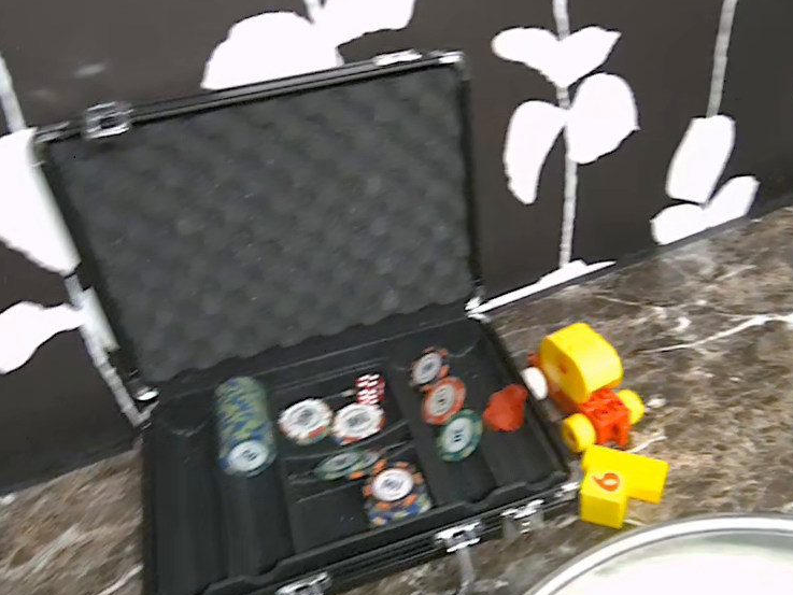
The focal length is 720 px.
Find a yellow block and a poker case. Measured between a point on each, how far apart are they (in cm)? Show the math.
Yellow block: pixel (645, 470), depth: about 52.6 cm
Poker case: pixel (265, 211), depth: about 54.3 cm
Gap in the image plane: about 33.3 cm
Depth gap = 54.3 - 52.6 = 1.7 cm
Distance = sqrt(gap in the image plane^2 + depth gap^2) = sqrt(33.3^2 + 1.7^2) = 33.3 cm
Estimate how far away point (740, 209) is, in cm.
84.0
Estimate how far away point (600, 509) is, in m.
0.504
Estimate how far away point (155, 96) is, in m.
0.506
